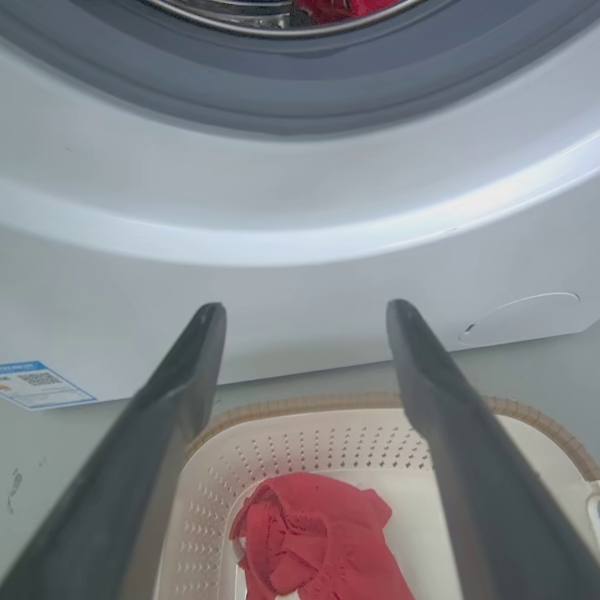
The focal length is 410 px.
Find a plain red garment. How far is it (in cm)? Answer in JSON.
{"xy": [308, 522], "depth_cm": 32.6}
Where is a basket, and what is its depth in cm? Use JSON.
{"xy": [346, 438], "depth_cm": 33.9}
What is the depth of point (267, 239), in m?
0.267
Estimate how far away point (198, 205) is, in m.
0.242
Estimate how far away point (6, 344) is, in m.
0.306
